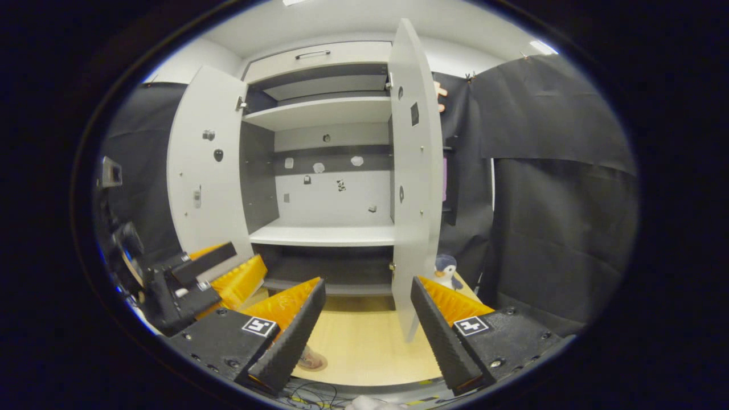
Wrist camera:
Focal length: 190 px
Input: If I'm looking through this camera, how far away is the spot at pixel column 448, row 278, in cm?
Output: roughly 56.3 centimeters
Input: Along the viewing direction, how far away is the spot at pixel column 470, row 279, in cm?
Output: roughly 105.0 centimeters
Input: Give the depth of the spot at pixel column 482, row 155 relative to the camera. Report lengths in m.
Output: roughly 0.897 meters
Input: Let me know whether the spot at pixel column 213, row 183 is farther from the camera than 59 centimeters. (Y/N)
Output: N
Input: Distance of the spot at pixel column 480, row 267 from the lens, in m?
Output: roughly 1.023 meters
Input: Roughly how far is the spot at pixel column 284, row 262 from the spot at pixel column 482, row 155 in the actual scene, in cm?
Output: roughly 126.0 centimeters
